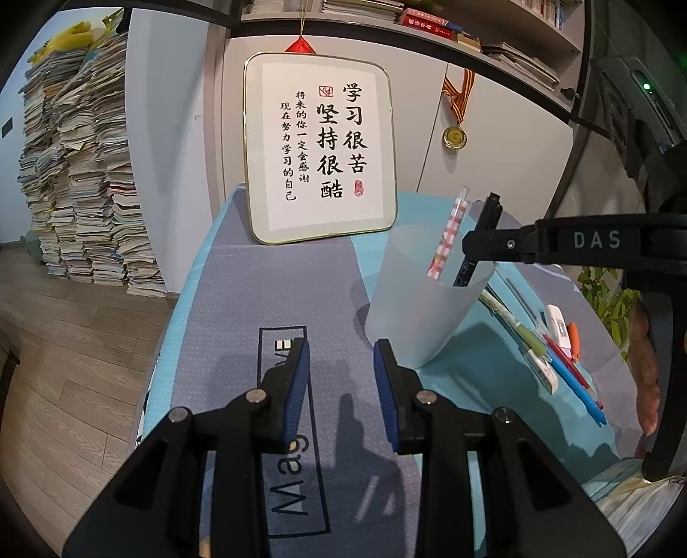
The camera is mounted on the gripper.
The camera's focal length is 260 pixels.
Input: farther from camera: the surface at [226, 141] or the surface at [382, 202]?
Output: My answer is the surface at [226, 141].
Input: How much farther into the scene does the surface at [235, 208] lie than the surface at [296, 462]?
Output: Close to 21.2 centimetres.
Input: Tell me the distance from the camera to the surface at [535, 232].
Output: Somewhere near 9.1 centimetres.
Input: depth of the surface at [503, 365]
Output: Around 21.1 centimetres.
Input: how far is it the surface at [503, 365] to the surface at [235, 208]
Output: I'd say 38.5 centimetres.
